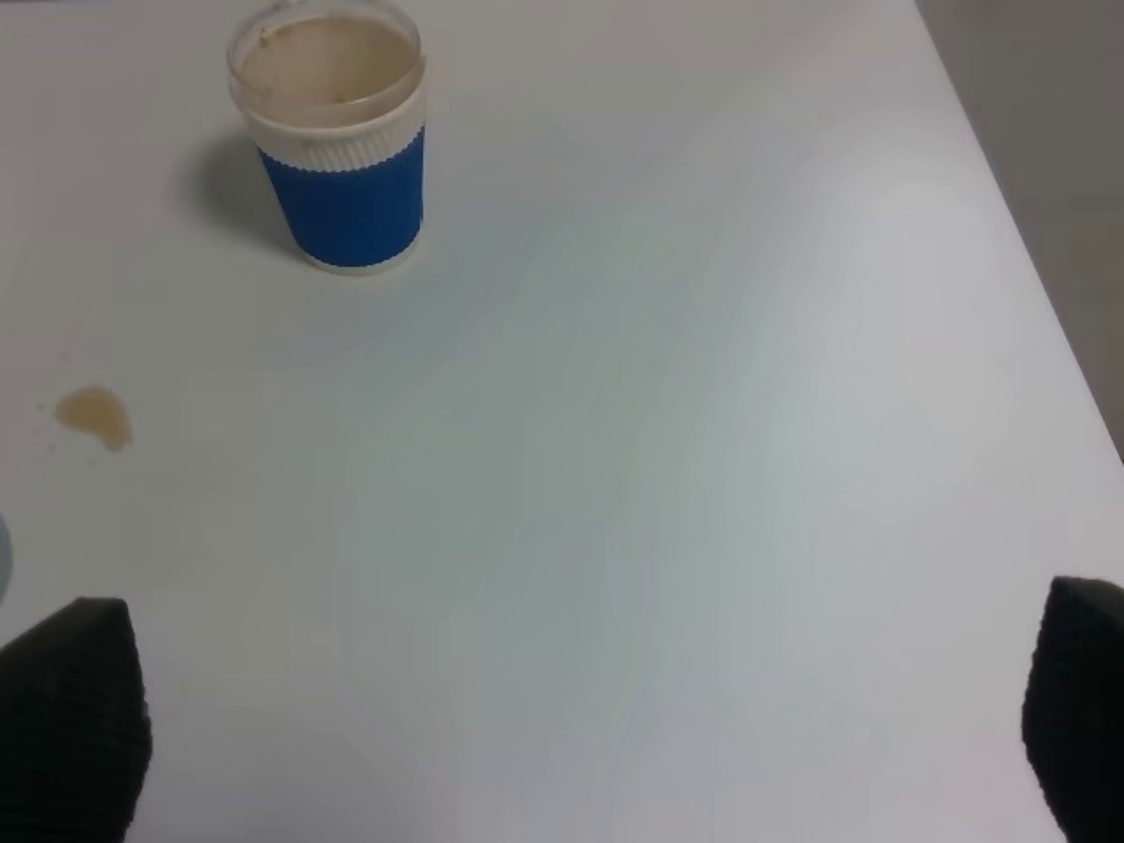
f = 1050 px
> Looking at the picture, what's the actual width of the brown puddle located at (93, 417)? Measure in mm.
18 millimetres
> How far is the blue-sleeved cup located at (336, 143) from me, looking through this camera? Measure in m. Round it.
0.40 metres
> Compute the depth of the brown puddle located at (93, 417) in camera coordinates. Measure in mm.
410 millimetres
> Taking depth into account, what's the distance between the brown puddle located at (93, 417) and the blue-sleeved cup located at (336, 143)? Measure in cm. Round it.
14 centimetres
